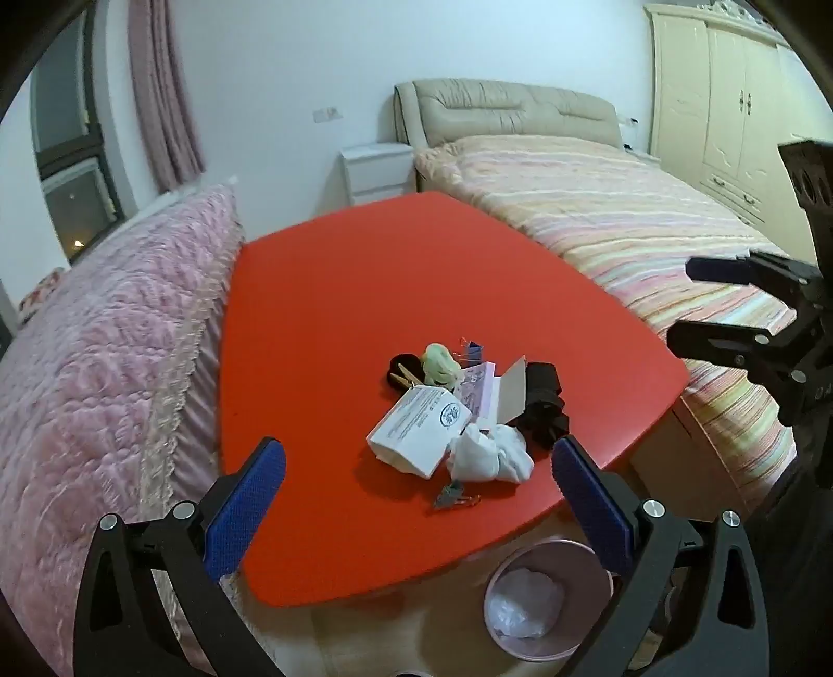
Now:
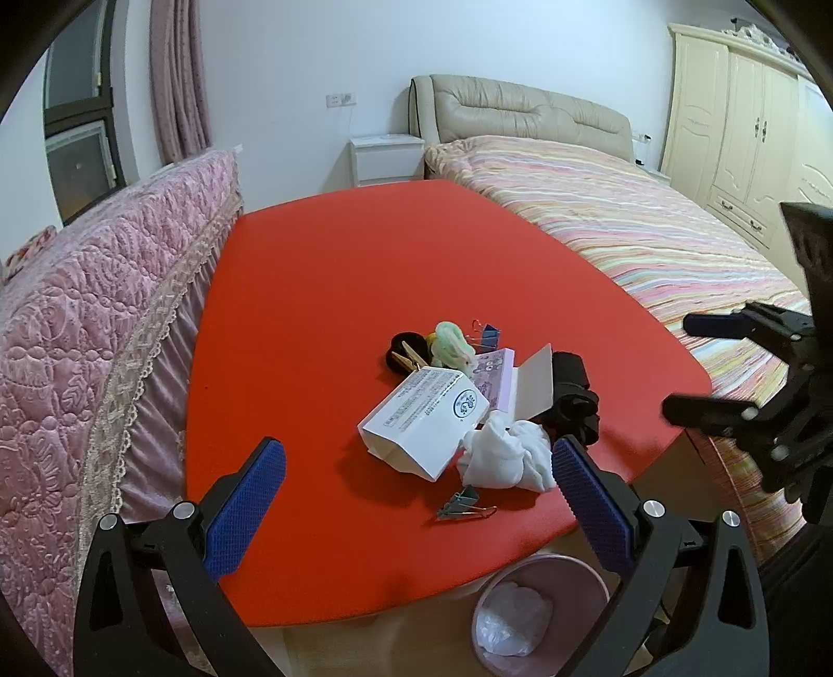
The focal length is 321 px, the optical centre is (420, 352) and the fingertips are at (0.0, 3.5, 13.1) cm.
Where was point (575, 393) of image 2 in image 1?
[543, 399]
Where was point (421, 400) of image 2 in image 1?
[414, 414]
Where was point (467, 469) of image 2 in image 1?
[453, 467]
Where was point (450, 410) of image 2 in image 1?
[437, 421]
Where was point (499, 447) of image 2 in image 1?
[475, 449]
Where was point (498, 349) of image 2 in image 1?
[481, 362]
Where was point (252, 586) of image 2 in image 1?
[277, 574]
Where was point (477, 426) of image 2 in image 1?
[461, 432]
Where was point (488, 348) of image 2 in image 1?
[473, 362]
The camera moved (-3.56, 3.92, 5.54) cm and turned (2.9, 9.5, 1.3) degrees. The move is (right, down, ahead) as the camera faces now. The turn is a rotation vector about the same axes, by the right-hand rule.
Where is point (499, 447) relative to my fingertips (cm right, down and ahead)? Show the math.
Same point in image 1: (475, 449)
Lens distortion: small
Corrected for the turn = (475, 449) rotated by (-2.9, -9.5, -1.3) degrees = (424, 465)
Parallax in x = 424 − 499 = -75 px
Pixels from centre = 424 − 420 = 4 px
Depth = (focal length × move right − pixels from centre × move ahead) / parallax = (321 × (-3.56) − 4 × 5.54) / (-75) = (-1142.76 − 22.16) / (-75) = -1164.92 / (-75) = 15.5 cm
Right of the camera ≈ 4.0 cm
Down from the camera ≈ 4.8 cm
Offset = (right, down, depth) − fingertips = (4.0, 4.8, 15.5) − (0.0, 3.5, 13.1) = (4.0, 1.3, 2.4) cm
Between the fingers? no
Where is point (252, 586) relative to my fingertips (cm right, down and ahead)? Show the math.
Same point in image 1: (277, 574)
Lens distortion: too large to triangulate
Depth by eye ≈ 14.0 cm
Right of the camera ≈ -10.5 cm
Down from the camera ≈ 14.6 cm
Offset = (right, down, depth) − fingertips = (-10.5, 14.6, 14.0) − (0.0, 3.5, 13.1) = (-10.5, 11.1, 0.9) cm
Between the fingers? no
